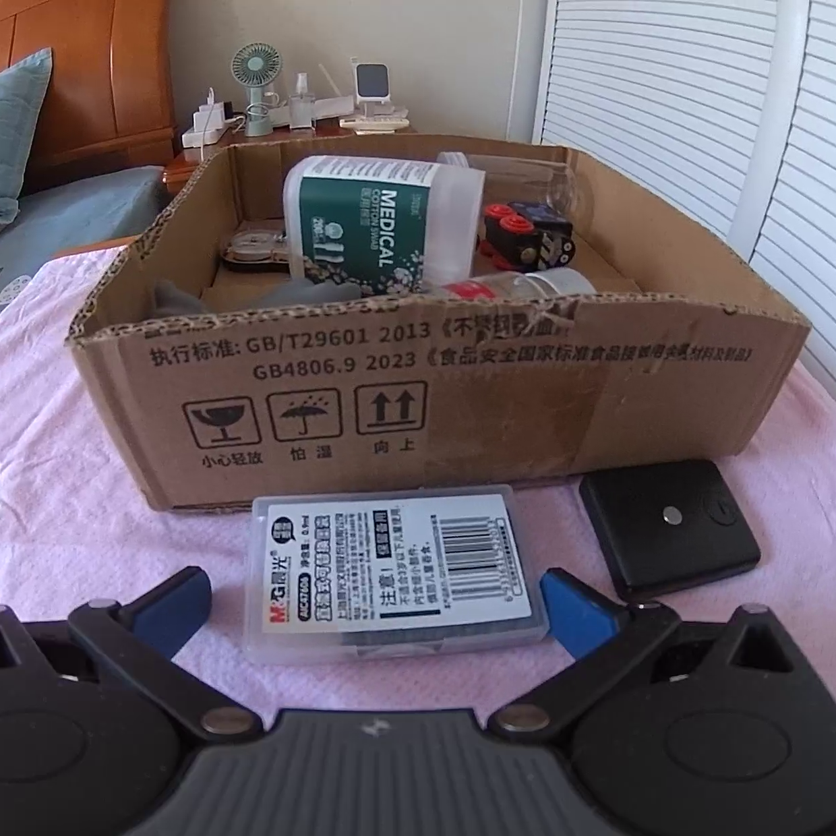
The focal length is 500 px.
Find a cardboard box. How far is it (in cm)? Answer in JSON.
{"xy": [420, 391], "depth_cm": 13.8}
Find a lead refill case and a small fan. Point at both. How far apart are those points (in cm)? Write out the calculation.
Lead refill case: pixel (352, 576), depth: about 14.3 cm
Small fan: pixel (255, 65), depth: about 75.5 cm
Difference in the image plane: about 83.1 cm
Depth difference = 75.5 - 14.3 = 61.2 cm
Distance = sqrt(difference in the image plane^2 + depth difference^2) = sqrt(83.1^2 + 61.2^2) = 103.2 cm
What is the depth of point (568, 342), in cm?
12.9
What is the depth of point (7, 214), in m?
0.62
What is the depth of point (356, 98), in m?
0.80
